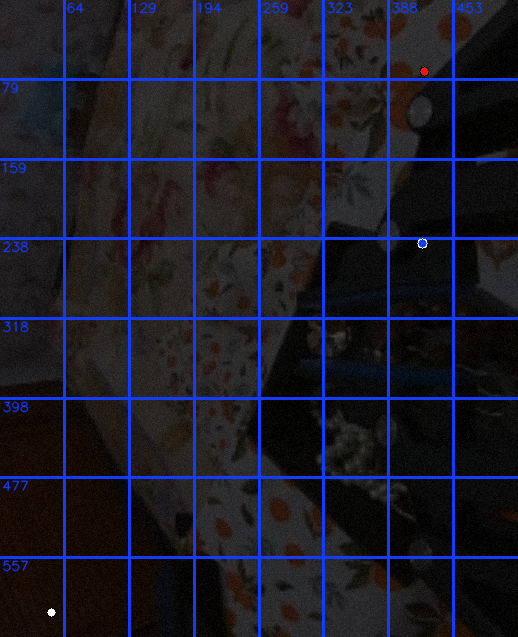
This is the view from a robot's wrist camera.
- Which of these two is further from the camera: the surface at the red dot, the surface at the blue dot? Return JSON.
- {"result": "surface at the red dot"}
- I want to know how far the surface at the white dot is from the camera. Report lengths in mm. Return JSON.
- {"result_mm": 617}
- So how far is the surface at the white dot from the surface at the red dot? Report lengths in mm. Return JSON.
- {"result_mm": 1030}
